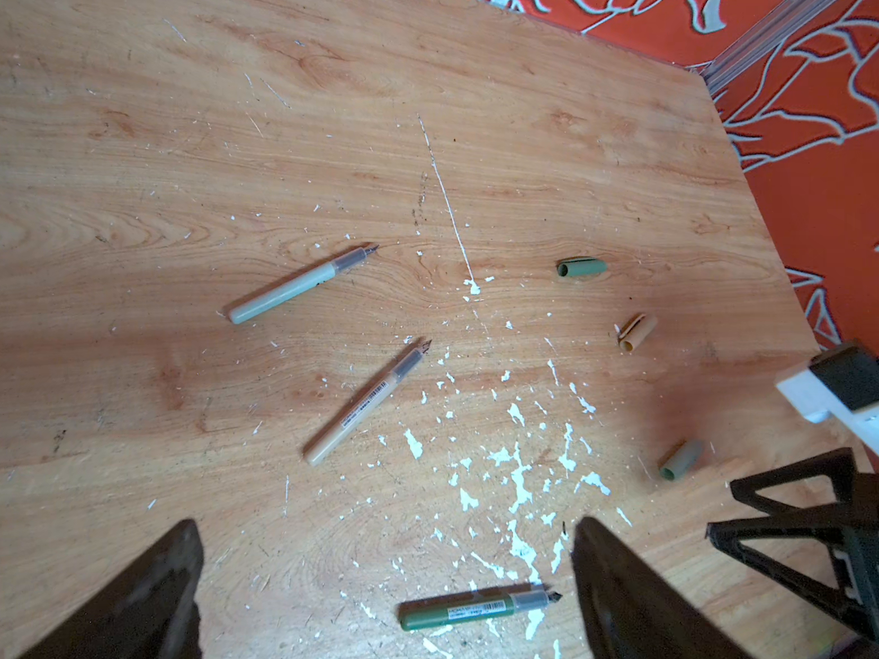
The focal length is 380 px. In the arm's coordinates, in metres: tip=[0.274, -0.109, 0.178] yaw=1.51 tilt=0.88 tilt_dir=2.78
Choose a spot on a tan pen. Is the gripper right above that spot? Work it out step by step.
Tan pen: at (366, 403)
Where the gripper would land: (291, 499)
Error right in the picture ≈ 0.046 m
Error up in the picture ≈ 0.058 m
Picture right, in the arm's axes = (cos(yaw), sin(yaw)) = (cos(1.51), sin(1.51)) = (0.061, 0.998)
Picture up, in the arm's axes = (-sin(yaw), cos(yaw)) = (-0.998, 0.061)
Move = error right × picture right + error up × picture up = 0.046 × (0.061, 0.998) + 0.058 × (-0.998, 0.061) = (-0.055, 0.049) m
Target = tip + move = (0.274, -0.109) + (-0.055, 0.049) = (0.219, -0.060) m
Distance to move = √((-0.055)² + 0.049²) = 0.074 m
Lined up (within 0.02 m)? 0.074 ≥ 0.02, so no
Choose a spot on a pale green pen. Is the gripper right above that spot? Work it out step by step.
Pale green pen: at (298, 285)
Where the gripper would land: (291, 499)
Error right in the picture ≈ -0.007 m
Error up in the picture ≈ 0.134 m
Picture right, in the arm's axes = (cos(yaw), sin(yaw)) = (cos(1.51), sin(1.51)) = (0.061, 0.998)
Picture up, in the arm's axes = (-sin(yaw), cos(yaw)) = (-0.998, 0.061)
Move = error right × picture right + error up × picture up = -0.007 × (0.061, 0.998) + 0.134 × (-0.998, 0.061) = (-0.134, 0.001) m
Target = tip + move = (0.274, -0.109) + (-0.134, 0.001) = (0.140, -0.108) m
Distance to move = √((-0.134)² + 0.001²) = 0.134 m
Lined up (within 0.02 m)? 0.134 ≥ 0.02, so no
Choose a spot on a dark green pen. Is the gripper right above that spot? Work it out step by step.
Dark green pen: at (476, 609)
Where the gripper would land: (291, 499)
Error right in the picture ≈ 0.124 m
Error up in the picture ≈ -0.064 m
Picture right, in the arm's axes = (cos(yaw), sin(yaw)) = (cos(1.51), sin(1.51)) = (0.061, 0.998)
Picture up, in the arm's axes = (-sin(yaw), cos(yaw)) = (-0.998, 0.061)
Move = error right × picture right + error up × picture up = 0.124 × (0.061, 0.998) + (-0.064) × (-0.998, 0.061) = (0.071, 0.120) m
Target = tip + move = (0.274, -0.109) + (0.071, 0.120) = (0.345, 0.011) m
Distance to move = √(0.071² + 0.120²) = 0.139 m
Lined up (within 0.02 m)? 0.139 ≥ 0.02, so no
